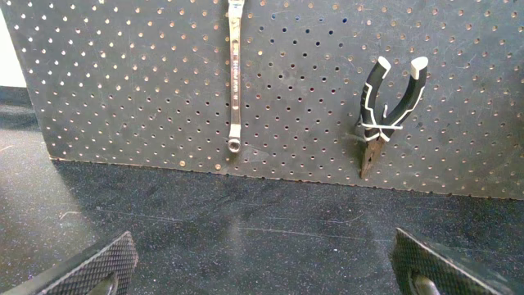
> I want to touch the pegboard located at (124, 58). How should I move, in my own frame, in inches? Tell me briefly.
Should be 7.2 inches left, 1.1 inches up and 10.4 inches forward.
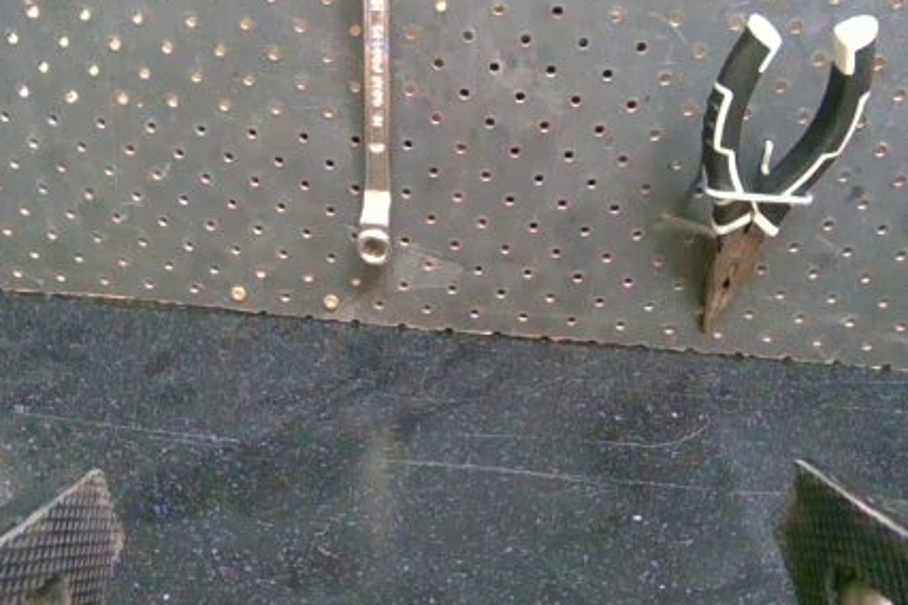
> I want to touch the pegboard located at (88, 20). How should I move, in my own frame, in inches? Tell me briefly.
Should be 7.2 inches left, 1.1 inches up and 10.4 inches forward.
